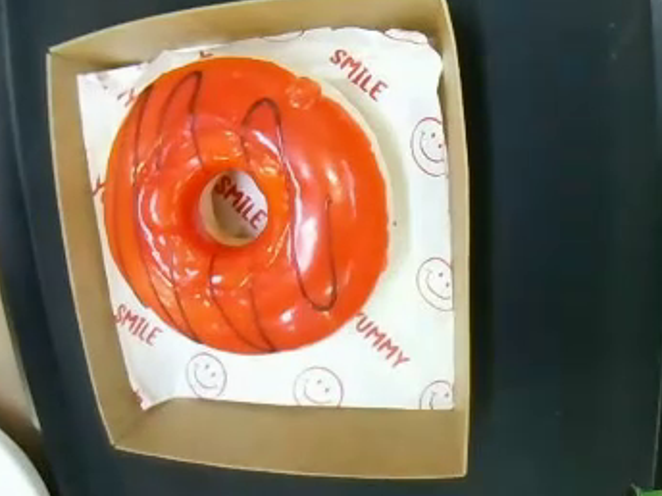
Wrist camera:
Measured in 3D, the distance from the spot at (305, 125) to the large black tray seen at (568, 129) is 8 cm.
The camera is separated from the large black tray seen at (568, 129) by 21 cm.
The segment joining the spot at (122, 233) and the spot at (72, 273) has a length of 3 cm.
